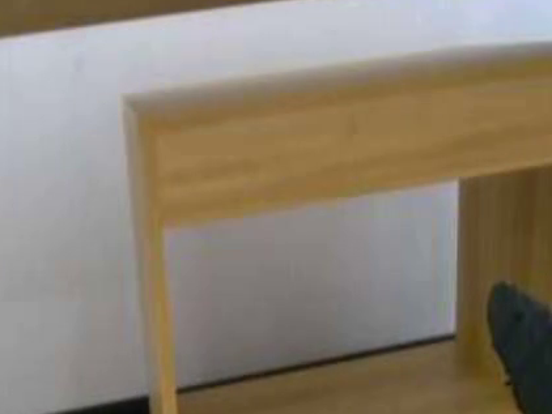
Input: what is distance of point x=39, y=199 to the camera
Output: ~108 cm
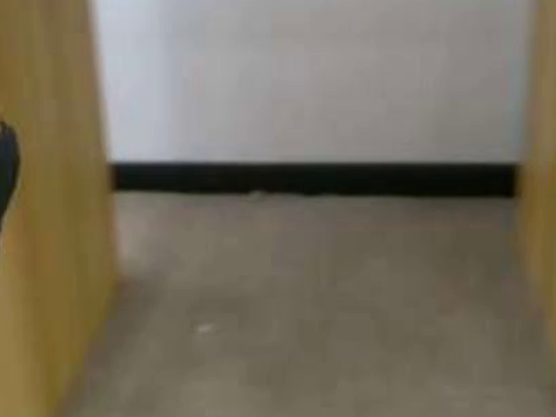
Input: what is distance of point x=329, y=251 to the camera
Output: ~113 cm
